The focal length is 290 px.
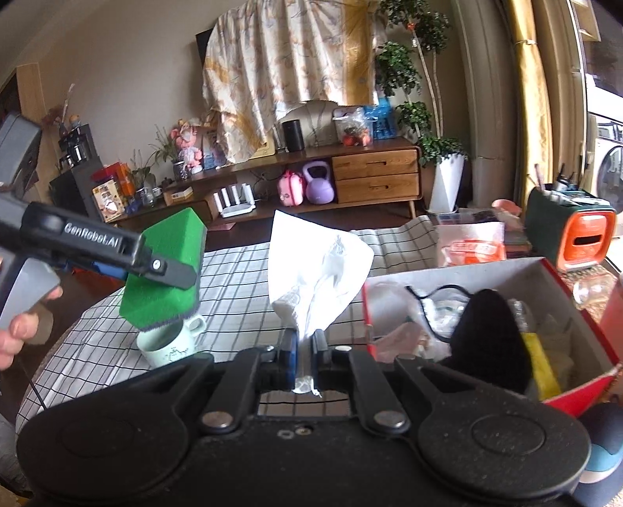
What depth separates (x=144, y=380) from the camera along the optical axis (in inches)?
2.59

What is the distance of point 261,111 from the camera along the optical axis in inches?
68.26

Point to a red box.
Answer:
[586,395]

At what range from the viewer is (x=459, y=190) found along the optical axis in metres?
1.742

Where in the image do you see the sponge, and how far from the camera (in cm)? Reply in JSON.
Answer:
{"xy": [168, 246], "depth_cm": 22.0}

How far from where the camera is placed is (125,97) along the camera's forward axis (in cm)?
178.3

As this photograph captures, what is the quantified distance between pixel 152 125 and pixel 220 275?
195.0 cm

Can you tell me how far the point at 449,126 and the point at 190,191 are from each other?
1798 mm

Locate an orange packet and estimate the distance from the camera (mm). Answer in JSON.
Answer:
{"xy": [471, 245], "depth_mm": 432}

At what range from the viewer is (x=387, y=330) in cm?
40.2

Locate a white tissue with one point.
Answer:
(314, 270)

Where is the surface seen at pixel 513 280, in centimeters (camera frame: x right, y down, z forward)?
(29.0, 3.5, 34.6)

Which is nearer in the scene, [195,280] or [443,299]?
[195,280]

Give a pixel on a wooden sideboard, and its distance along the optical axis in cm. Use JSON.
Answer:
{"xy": [350, 176], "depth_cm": 167.4}

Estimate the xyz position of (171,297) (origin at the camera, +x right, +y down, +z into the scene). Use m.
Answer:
(-0.097, 0.030, 0.185)

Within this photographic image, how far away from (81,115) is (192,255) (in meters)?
2.868

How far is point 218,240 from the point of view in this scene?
2.024 m

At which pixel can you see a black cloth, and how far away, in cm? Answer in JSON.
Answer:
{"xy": [490, 337], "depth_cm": 21.5}

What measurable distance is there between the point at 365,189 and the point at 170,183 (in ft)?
4.750

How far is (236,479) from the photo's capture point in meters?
0.038

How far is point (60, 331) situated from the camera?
1415 mm

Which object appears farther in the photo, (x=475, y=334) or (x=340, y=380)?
(x=475, y=334)

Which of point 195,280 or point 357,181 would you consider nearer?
point 195,280
